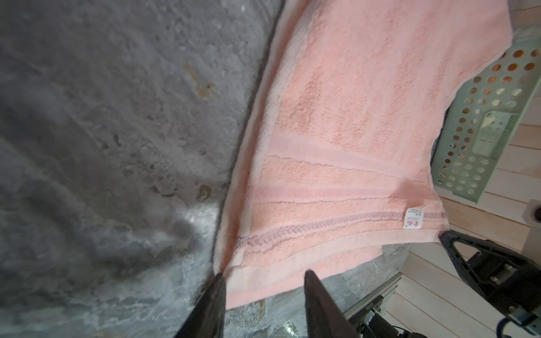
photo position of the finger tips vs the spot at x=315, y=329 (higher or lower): Higher.
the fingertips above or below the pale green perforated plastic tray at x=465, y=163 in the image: Below.
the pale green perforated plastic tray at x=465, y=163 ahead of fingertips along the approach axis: 24.4 cm.
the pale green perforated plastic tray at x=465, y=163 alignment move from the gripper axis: Right 36.2 cm and down 4.8 cm.
